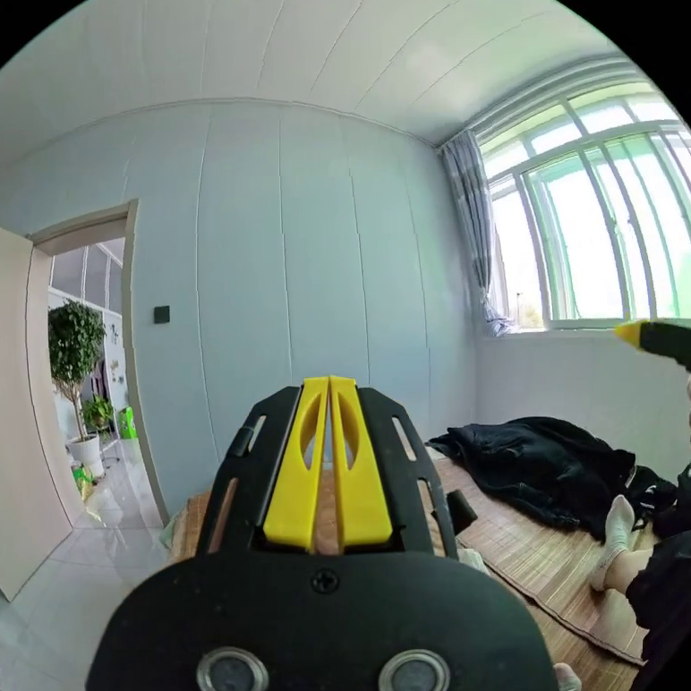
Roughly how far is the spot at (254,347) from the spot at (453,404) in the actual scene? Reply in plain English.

I'd say 2.57 m.

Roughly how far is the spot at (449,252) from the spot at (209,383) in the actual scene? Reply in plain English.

I'd say 3.34 m.

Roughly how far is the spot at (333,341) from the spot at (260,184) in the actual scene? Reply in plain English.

I'd say 1.87 m.

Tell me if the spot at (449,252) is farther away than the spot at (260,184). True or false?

true

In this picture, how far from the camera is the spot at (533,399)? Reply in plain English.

Somewhere near 2.55 m.

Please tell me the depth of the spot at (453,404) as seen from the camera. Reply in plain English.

It's roughly 3.16 m from the lens.

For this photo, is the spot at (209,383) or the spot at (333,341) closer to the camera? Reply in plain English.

the spot at (209,383)

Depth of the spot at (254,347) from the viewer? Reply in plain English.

Close to 2.28 m.

